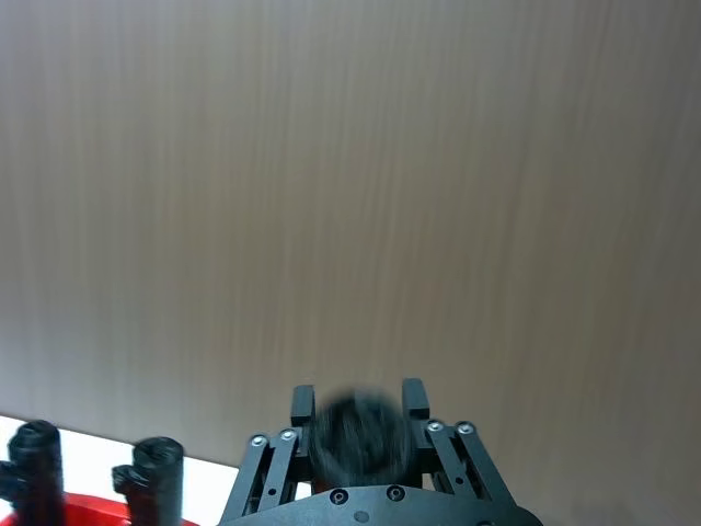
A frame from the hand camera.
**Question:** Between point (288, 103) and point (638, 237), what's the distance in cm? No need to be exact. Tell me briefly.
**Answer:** Looks like 37 centimeters.

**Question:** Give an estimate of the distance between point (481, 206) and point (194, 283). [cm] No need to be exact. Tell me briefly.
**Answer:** Looks like 34 centimeters.

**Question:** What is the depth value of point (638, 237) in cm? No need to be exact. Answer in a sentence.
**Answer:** The depth is 41 centimeters.

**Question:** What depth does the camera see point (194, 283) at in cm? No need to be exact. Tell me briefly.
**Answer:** 52 centimeters.

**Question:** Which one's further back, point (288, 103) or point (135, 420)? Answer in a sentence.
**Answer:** It would be point (135, 420).

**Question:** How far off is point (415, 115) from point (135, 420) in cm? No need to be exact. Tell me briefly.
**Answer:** Straight line: 53 centimeters.

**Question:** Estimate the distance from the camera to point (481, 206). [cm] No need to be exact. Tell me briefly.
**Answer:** Looks like 44 centimeters.

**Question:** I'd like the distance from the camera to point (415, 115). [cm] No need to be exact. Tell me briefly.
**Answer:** Roughly 43 centimeters from the viewpoint.

